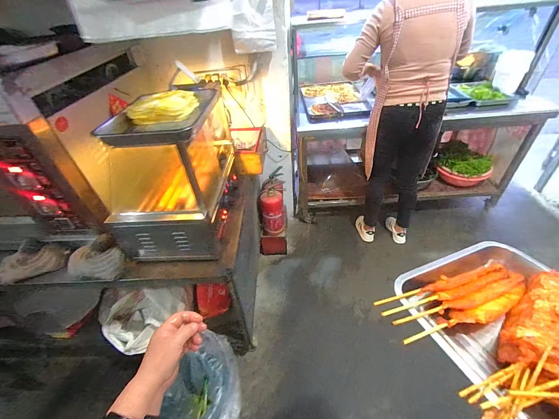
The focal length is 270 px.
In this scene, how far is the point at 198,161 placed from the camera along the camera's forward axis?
3.989 feet

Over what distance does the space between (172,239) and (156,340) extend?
1.793 feet

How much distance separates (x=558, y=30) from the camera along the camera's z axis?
1.519 m

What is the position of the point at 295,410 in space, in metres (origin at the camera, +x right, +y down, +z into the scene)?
(0.074, 0.935, 1.240)

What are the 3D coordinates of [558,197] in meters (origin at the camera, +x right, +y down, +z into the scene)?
(2.156, -0.089, 2.054)

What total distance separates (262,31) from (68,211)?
3.747 ft

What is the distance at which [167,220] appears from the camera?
910mm

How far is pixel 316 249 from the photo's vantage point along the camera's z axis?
1.970 meters

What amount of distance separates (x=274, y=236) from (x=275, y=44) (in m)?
1.098

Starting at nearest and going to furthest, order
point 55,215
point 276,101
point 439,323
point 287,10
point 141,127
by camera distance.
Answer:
1. point 439,323
2. point 141,127
3. point 55,215
4. point 287,10
5. point 276,101

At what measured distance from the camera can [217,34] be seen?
1.387 m

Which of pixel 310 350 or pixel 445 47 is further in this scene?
pixel 310 350

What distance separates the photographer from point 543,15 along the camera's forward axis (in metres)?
1.577

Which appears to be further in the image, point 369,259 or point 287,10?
point 369,259

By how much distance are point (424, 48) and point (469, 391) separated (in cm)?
136.5

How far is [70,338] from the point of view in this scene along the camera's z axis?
1361mm

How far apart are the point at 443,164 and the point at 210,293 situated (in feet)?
5.860

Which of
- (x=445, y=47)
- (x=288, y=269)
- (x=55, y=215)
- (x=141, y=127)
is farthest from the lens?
(x=288, y=269)

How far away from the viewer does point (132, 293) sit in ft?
4.459

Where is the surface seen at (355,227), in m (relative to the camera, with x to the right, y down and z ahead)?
(0.560, 0.137, 1.973)

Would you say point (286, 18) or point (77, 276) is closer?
point (77, 276)

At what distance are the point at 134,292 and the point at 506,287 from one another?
147.5 centimetres

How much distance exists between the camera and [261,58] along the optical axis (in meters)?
1.412
